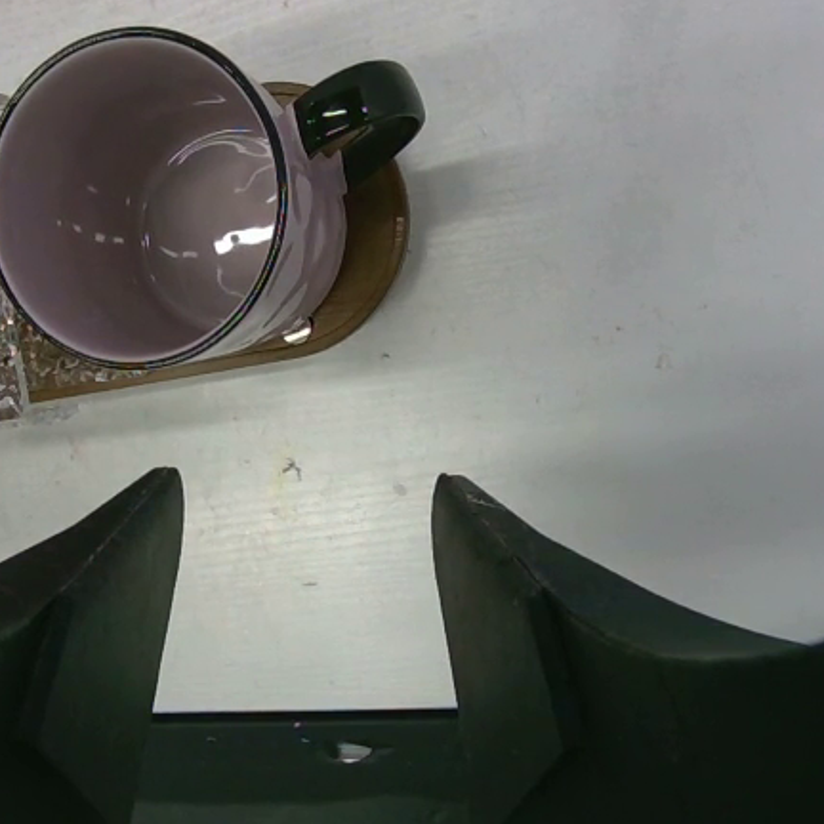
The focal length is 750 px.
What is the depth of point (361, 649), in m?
0.312
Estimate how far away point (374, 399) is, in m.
0.299
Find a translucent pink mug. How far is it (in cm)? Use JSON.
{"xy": [163, 205], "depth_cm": 26.9}
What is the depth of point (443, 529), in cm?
13.4
